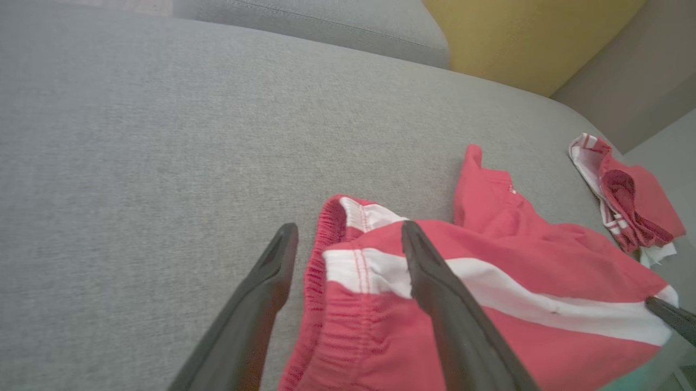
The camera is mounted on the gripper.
What's the depth to the spot at pixel (111, 127)? Tell me briefly. Answer: Roughly 17.0 cm.
Calculate the distance from the spot at pixel (430, 69) to the spot at pixel (445, 137). Tell me briefly. Answer: ~17.5 cm
Which of these two is further from the camera: the spot at pixel (391, 222), the spot at pixel (281, 140)? Tell me briefly. Answer: The spot at pixel (281, 140) is further.
Determine whether the spot at pixel (445, 137) or the spot at pixel (363, 205) is closer to the camera. Tell me briefly. Answer: The spot at pixel (363, 205), I think.
What's the distance to the spot at pixel (430, 69) from the camera position? Tell me briefly. Answer: Estimated at 39.5 cm.
Checking: how far is the spot at pixel (605, 351) from my camera right now? Tell me briefly. Answer: The spot at pixel (605, 351) sits about 16.1 cm away.
